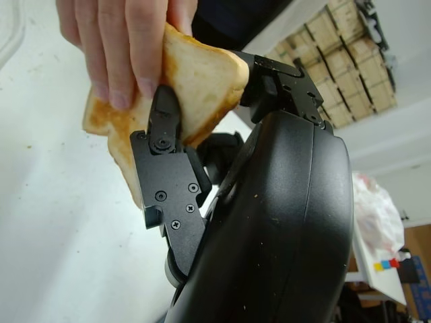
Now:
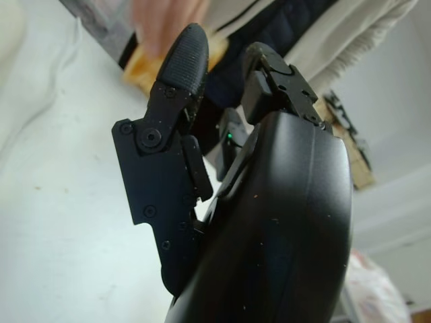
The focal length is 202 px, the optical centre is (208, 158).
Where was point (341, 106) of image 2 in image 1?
[374, 15]
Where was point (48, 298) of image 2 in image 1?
[68, 253]
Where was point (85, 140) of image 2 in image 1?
[71, 83]
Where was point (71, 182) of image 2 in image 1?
[66, 135]
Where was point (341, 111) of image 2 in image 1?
[374, 21]
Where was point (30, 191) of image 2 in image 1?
[22, 151]
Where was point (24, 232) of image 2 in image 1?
[28, 195]
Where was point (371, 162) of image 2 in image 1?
[396, 82]
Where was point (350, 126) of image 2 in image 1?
[382, 40]
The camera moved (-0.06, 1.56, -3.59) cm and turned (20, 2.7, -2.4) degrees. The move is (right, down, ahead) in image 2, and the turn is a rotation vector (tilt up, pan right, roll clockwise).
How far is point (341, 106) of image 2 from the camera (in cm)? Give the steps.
Match in image 1: (374, 15)
Lens distortion: too large to triangulate
Estimated depth ≈ 266.1 cm
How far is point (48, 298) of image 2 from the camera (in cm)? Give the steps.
Match in image 1: (68, 253)
Lens distortion: too large to triangulate
Estimated depth ≈ 17.7 cm
